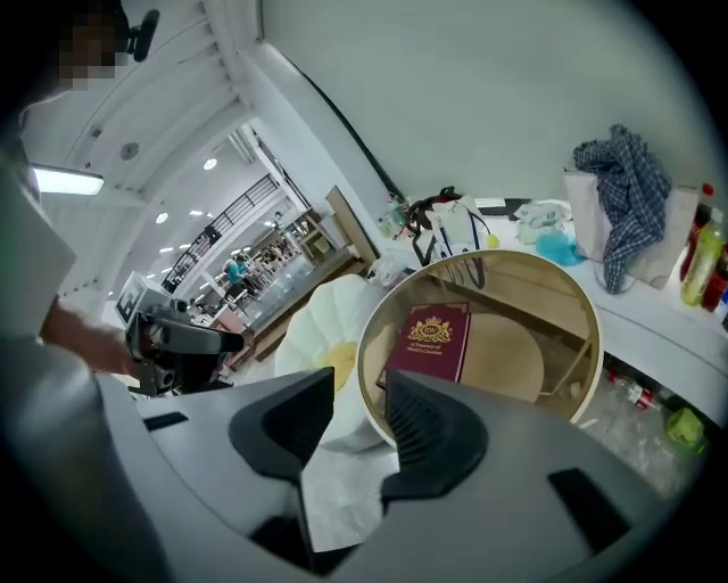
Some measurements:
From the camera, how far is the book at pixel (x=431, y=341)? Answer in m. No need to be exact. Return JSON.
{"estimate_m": 0.33}

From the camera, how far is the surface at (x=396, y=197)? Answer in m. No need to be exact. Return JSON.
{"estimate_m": 1.21}

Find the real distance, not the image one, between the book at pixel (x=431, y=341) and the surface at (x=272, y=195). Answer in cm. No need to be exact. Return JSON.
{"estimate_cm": 766}

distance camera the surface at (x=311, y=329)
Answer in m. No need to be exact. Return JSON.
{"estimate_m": 1.06}

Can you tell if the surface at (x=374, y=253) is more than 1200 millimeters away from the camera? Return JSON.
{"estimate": true}

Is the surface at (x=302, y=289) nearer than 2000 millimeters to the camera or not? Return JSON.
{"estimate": false}

